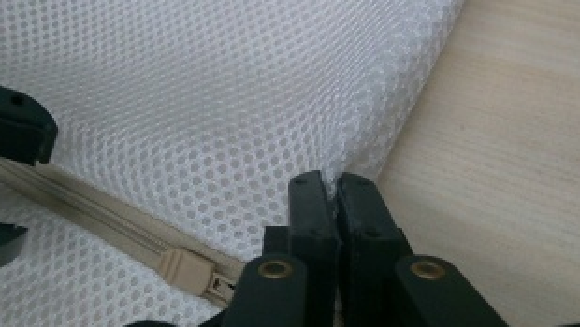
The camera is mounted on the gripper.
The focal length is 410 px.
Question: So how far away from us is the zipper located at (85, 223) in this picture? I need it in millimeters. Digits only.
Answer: 116

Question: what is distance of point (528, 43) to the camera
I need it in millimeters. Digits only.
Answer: 133

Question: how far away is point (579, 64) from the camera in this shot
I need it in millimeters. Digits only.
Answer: 127

